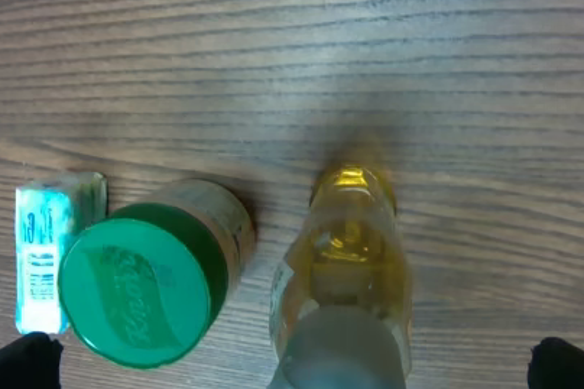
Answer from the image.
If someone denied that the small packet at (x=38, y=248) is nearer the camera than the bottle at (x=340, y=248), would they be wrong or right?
right

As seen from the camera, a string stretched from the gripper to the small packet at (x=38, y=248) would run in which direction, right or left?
left

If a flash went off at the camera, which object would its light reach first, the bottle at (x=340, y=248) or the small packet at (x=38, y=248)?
the bottle

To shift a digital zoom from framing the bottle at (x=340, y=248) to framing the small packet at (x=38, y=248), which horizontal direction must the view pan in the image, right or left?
left

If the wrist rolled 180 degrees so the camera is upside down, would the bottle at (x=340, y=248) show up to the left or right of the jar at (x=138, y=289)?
left

